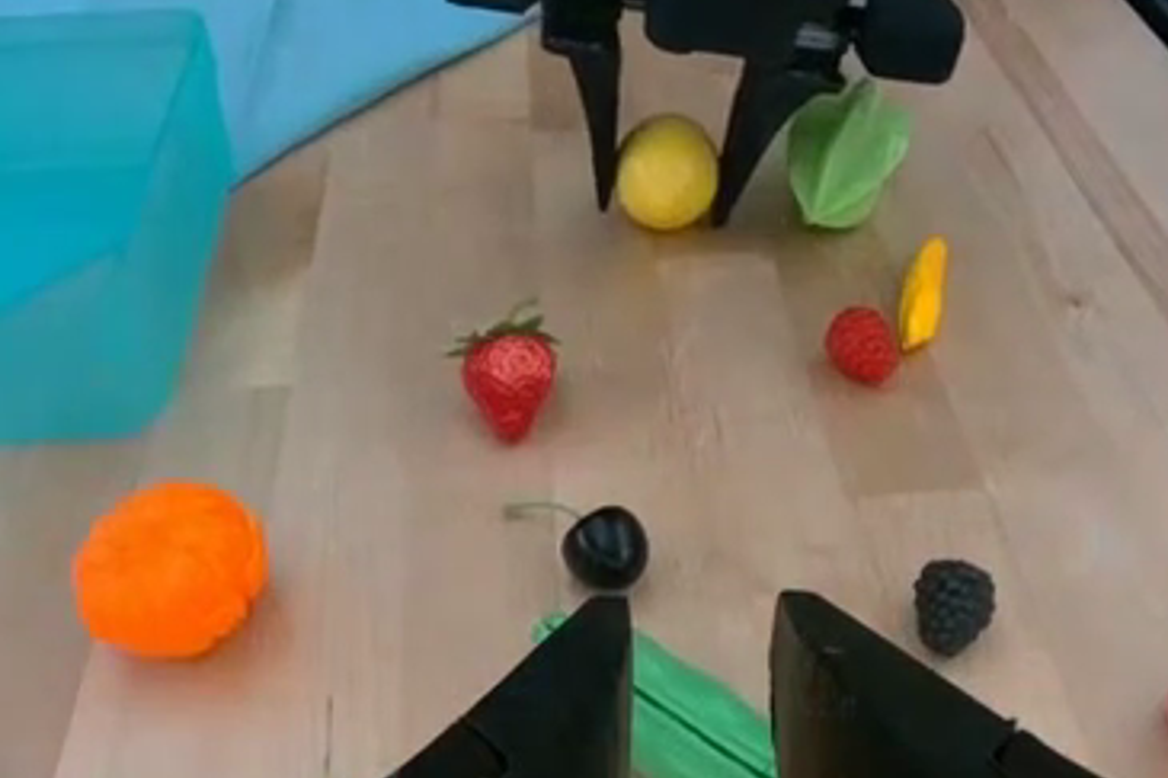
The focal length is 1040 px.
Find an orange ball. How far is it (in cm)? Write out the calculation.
Location: (171, 558)
Edge pixels: (171, 481), (171, 657)
Span in pixels = 657 - 481 = 176 px
Physical span ~ 4.9 cm
Depth = focal length * physical span / span in pixels = 1040 * 4.9 / 176 = 29.0 cm
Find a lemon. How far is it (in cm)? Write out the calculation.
Location: (670, 148)
Edge pixels: (667, 116), (667, 228)
Span in pixels = 228 - 116 = 112 px
Physical span ~ 4.3 cm
Depth = focal length * physical span / span in pixels = 1040 * 4.3 / 112 = 39.9 cm
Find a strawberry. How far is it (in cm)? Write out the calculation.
Location: (507, 353)
Edge pixels: (490, 329), (537, 413)
Span in pixels = sqrt((537 - 490)**2 + (413 - 329)**2) = 96 px
Physical span ~ 3.2 cm
Depth = focal length * physical span / span in pixels = 1040 * 3.2 / 96 = 34.7 cm
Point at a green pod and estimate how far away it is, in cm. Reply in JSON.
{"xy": [699, 728], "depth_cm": 25.2}
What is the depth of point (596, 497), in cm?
33.5
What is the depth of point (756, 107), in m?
0.385
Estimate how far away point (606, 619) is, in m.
0.098
